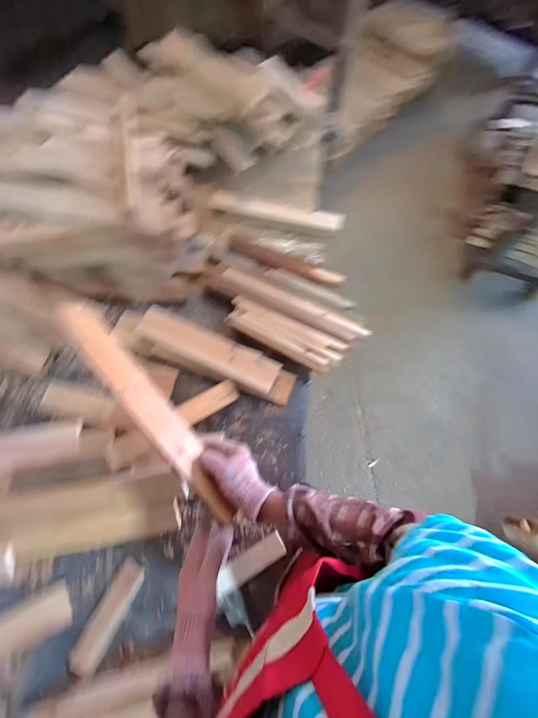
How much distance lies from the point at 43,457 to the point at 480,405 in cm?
162.9

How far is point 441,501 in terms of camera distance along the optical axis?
1218 mm

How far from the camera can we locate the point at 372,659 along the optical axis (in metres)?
0.18

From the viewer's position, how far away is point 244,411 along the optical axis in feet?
2.35

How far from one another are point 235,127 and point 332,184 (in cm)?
77.0

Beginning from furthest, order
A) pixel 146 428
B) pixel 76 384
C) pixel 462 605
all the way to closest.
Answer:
1. pixel 76 384
2. pixel 146 428
3. pixel 462 605

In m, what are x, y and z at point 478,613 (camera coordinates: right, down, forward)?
(0.111, 0.135, 0.149)

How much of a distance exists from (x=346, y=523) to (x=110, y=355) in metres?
0.47

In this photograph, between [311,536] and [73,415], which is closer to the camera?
[311,536]

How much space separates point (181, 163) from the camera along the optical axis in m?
0.79

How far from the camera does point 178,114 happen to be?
839mm

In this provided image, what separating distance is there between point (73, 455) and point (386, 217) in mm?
1562

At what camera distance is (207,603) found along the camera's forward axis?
0.40 metres

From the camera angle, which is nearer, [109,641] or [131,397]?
[131,397]

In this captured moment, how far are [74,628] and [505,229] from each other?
1.99m

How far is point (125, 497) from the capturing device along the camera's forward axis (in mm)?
626

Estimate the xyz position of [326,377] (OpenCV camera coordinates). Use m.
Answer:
(0.276, 0.089, 1.354)

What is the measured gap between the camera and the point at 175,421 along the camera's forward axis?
50.6 cm

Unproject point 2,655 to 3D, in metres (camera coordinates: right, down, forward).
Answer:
(-0.553, 0.616, 0.584)

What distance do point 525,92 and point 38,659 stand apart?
295.9cm

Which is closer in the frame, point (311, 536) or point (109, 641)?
point (311, 536)

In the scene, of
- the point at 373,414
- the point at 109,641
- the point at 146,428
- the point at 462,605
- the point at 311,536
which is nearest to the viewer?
the point at 462,605

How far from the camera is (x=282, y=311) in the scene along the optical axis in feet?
2.45
